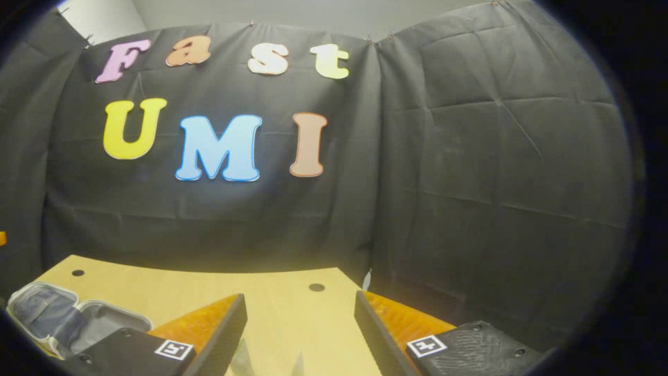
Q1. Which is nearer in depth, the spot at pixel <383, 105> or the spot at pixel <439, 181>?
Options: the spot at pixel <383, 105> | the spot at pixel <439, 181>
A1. the spot at pixel <439, 181>

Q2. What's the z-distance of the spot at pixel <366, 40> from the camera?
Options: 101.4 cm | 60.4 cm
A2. 101.4 cm

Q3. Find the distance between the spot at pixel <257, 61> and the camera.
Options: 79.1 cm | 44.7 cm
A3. 79.1 cm

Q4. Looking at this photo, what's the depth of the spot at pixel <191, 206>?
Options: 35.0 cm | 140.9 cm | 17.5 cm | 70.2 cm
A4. 70.2 cm

